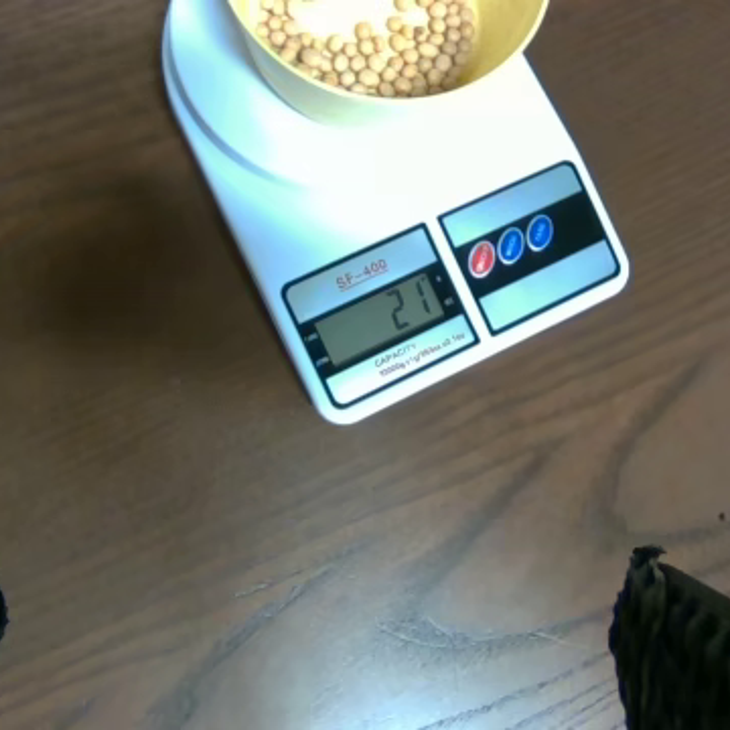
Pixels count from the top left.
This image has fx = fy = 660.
the scale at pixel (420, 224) offset from fingertips: right: 44 mm, then up: 4 mm, then forward: 202 mm
the display at pixel (388, 315) L/R of the fingertips: right
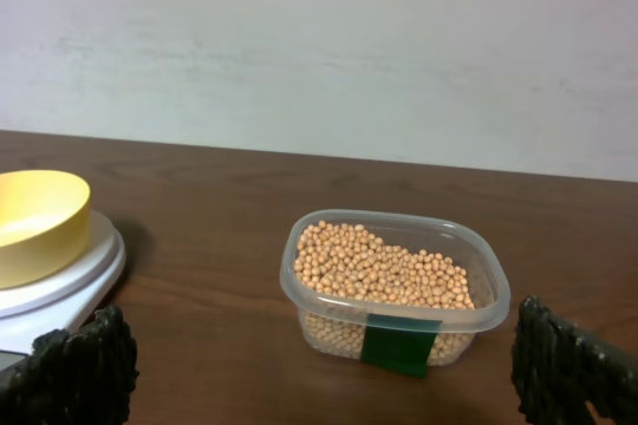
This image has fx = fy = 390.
the bowl at pixel (14, 213) L/R of the fingertips: left
